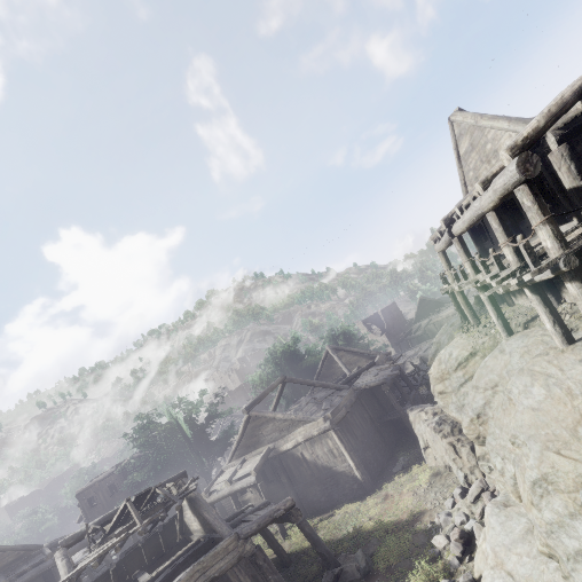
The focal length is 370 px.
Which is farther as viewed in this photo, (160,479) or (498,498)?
(160,479)

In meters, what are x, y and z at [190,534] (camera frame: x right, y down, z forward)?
(-4.79, 11.93, 18.03)

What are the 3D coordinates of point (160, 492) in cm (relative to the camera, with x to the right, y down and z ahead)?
(-516, 816, 1506)

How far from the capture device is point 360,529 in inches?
650

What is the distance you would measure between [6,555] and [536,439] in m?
32.0

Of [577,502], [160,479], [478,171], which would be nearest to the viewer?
[577,502]

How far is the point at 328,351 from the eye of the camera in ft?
117

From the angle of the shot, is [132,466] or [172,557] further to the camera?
[132,466]

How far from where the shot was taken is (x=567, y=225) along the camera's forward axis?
34.4ft

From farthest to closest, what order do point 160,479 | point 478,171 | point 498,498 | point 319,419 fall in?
point 160,479 → point 319,419 → point 478,171 → point 498,498

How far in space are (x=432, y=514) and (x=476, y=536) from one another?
3586 millimetres

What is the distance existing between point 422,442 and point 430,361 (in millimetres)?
8058

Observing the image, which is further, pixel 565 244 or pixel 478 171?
pixel 478 171

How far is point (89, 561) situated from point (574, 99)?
19.7 m

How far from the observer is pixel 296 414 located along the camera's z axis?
73.1 ft

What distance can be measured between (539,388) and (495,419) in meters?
2.51

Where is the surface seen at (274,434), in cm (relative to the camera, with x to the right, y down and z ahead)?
(-94, 917, 2312)

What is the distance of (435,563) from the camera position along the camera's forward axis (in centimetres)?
1143

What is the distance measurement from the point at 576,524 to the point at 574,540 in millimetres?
305

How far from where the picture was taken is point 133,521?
563 inches

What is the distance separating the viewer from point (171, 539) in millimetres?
19447

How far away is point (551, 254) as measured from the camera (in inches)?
301

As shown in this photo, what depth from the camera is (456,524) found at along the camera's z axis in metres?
12.0
